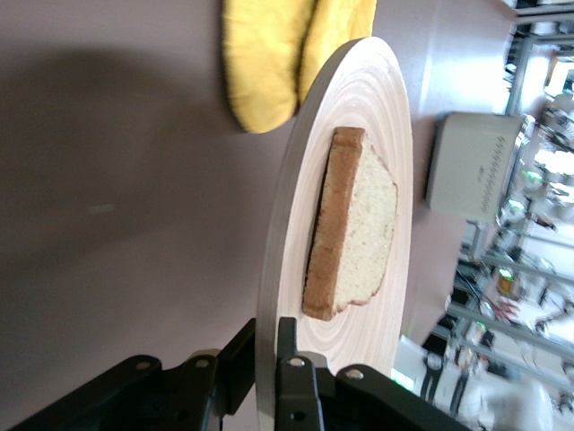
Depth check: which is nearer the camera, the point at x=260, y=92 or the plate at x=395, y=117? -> Should be the plate at x=395, y=117.
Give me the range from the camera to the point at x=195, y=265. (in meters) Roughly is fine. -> 0.35m from the camera.
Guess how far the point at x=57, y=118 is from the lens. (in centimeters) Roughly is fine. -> About 22cm from the camera.
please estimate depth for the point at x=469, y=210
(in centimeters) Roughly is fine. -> I'd say 81cm.
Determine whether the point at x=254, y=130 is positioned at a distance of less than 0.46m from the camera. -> yes
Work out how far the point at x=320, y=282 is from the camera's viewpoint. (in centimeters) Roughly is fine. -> Roughly 20cm from the viewpoint.
